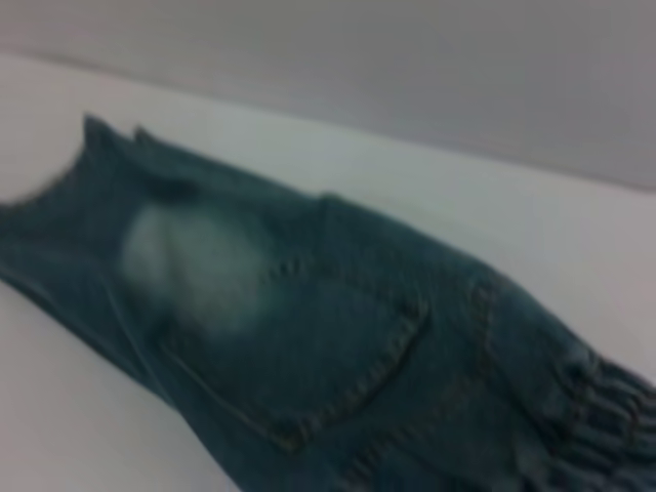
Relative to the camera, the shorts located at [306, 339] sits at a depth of 36.9 centimetres.
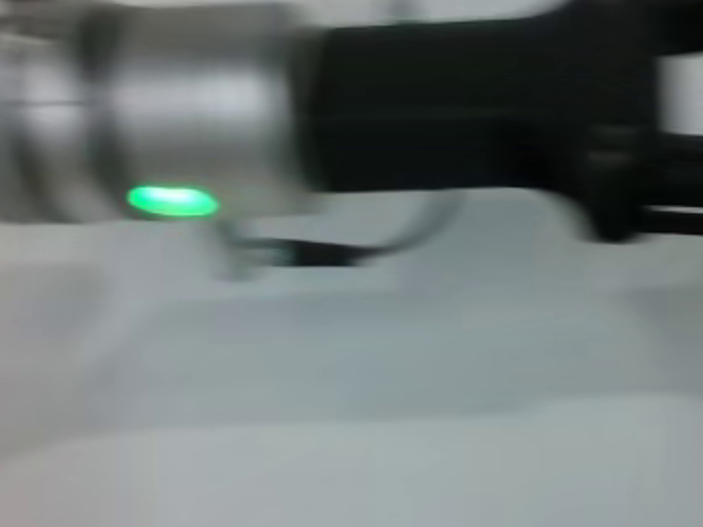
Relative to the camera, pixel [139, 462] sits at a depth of 39.7 centimetres.
